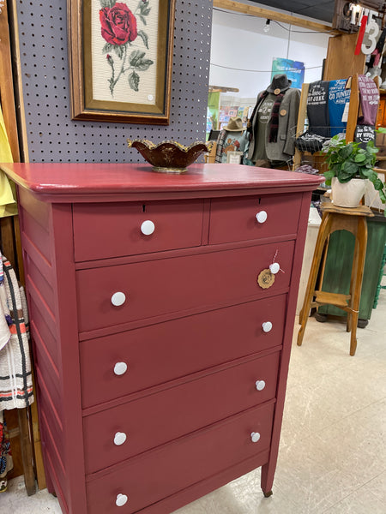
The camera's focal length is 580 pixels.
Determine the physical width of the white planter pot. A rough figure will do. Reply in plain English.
Somewhere near 19cm.
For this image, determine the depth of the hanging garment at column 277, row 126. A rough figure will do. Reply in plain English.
Close to 416cm.
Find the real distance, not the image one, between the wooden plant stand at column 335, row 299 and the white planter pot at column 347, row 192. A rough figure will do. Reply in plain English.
Approximately 61cm.
